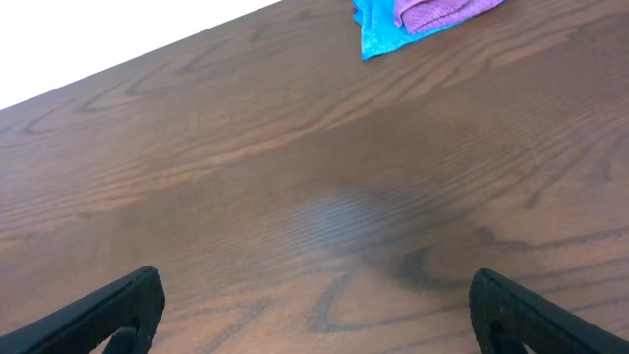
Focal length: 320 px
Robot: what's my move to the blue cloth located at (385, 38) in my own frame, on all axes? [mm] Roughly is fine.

102 millimeters to the right, 61 millimeters up and 418 millimeters forward.

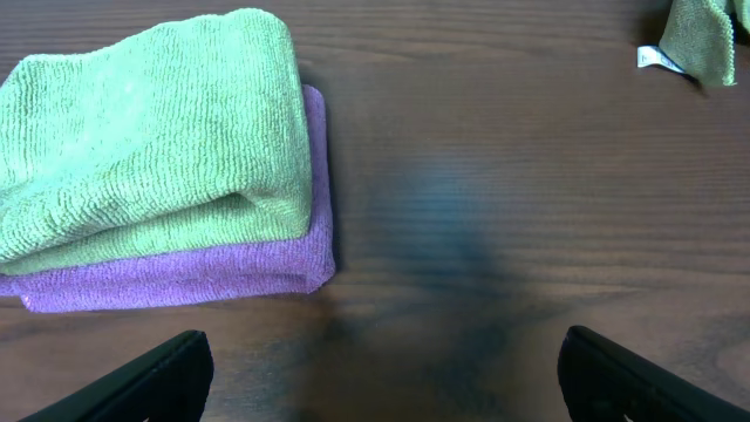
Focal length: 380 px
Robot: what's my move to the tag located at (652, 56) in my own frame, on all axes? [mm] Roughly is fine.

200 millimeters to the right, 53 millimeters up and 226 millimeters forward.

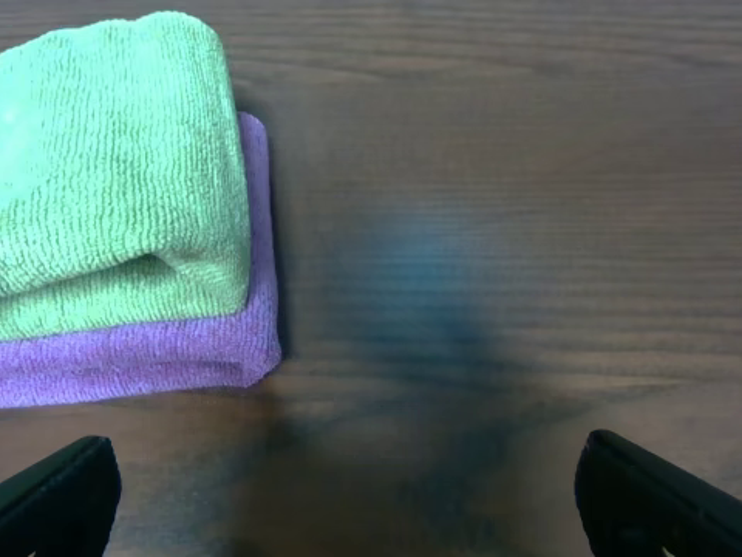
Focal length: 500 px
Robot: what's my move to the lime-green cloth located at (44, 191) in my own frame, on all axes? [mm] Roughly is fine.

79 millimeters to the left, 34 millimeters up and 61 millimeters forward.

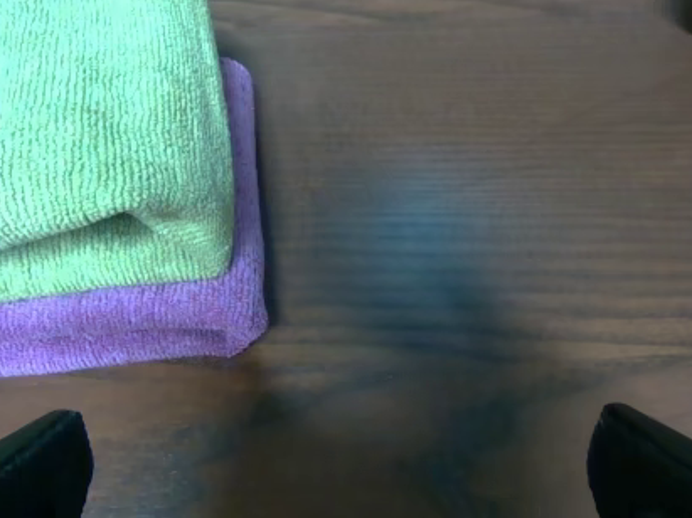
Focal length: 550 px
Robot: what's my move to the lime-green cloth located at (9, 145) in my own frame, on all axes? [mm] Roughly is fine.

77 millimeters to the left, 35 millimeters up and 59 millimeters forward.

